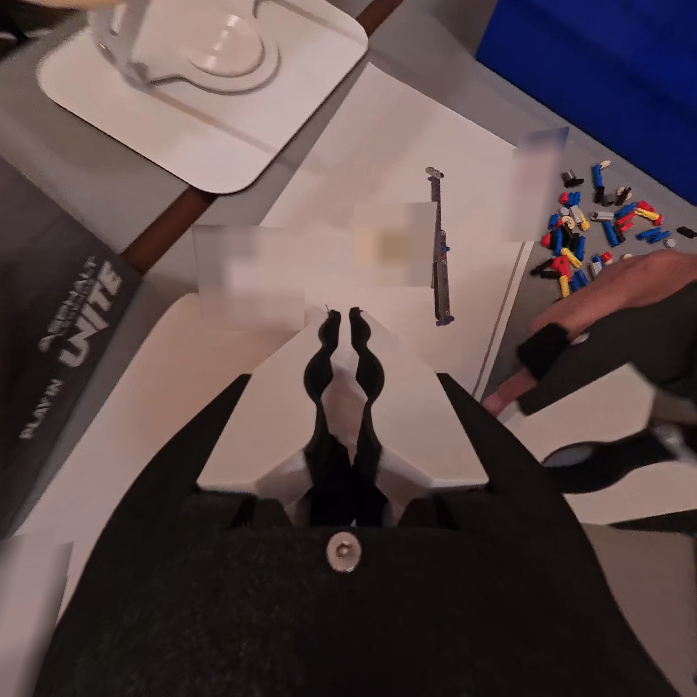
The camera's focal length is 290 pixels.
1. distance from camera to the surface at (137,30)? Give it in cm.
16.9 centimetres
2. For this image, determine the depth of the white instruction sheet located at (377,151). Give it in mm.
236 millimetres
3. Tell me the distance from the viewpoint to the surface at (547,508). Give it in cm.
6.0 centimetres
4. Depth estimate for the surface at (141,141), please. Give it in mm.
206 millimetres
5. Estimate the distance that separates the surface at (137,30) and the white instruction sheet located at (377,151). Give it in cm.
16.2 centimetres
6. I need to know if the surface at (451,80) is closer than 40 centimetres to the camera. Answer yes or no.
yes
